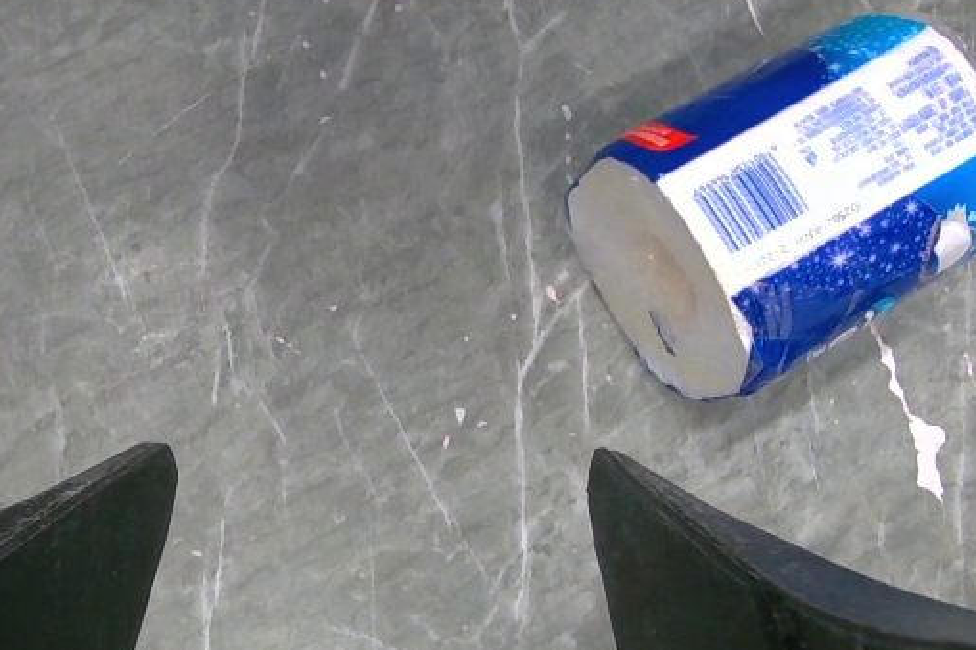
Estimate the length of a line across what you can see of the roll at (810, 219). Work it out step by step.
Real span ≈ 9.3 cm
Endpoints: (730, 82), (869, 319)
Span in the image = √((869 − 730)² + (319 − 82)²) = 275 px
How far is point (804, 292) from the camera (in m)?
0.235
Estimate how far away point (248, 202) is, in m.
0.329
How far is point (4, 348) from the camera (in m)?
0.319
